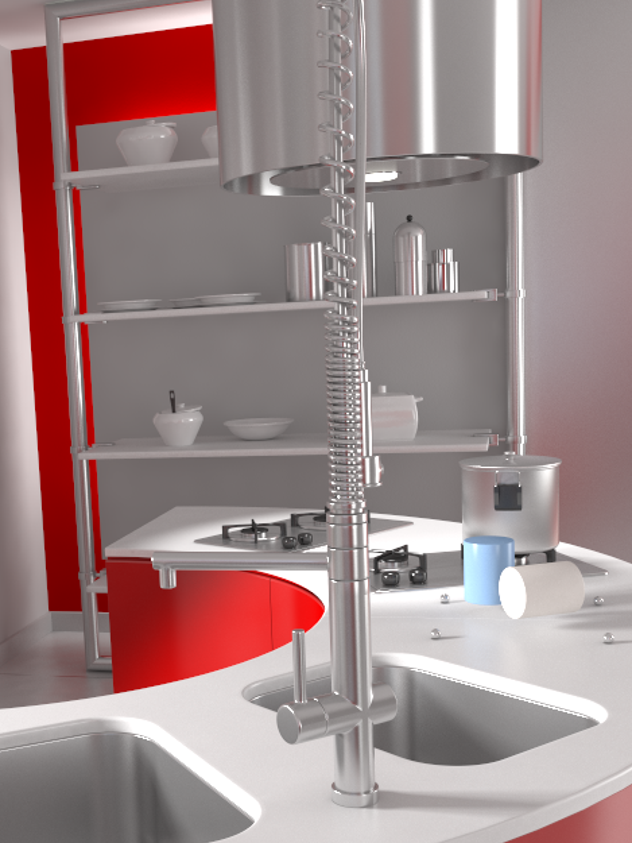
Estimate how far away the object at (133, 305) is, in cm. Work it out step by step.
Edge pixels: (97, 307), (162, 303)
Actual span ≈ 24.4 cm
Span in the image = sqrt((162 - 97)^2 + (307 - 303)^2) = 65 px
Focal length ≈ 1200 px
Depth = focal length * actual span / span in the image = 1200 * 24.4 / 65 = 450.5 cm
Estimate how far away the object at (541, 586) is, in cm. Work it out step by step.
Edge pixels: (498, 594), (584, 584)
Actual span ≈ 13.3 cm
Span in the image = sqrt((584 - 498)^2 + (594 - 584)^2) = 87 px
Depth = focal length * actual span / span in the image = 1200 * 13.3 / 87 = 183.4 cm
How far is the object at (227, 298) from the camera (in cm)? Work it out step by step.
Edge pixels: (193, 300), (259, 296)
Actual span ≈ 24.1 cm
Span in the image = sqrt((259 - 193)^2 + (300 - 296)^2) = 66 px
Depth = focal length * actual span / span in the image = 1200 * 24.1 / 66 = 438.2 cm
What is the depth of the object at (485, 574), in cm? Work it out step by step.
Edge pixels: (488, 535), (488, 605)
Actual span ≈ 11.5 cm
Span in the image = 605 - 535 = 70 px
Depth = focal length * actual span / span in the image = 1200 * 11.5 / 70 = 197.1 cm
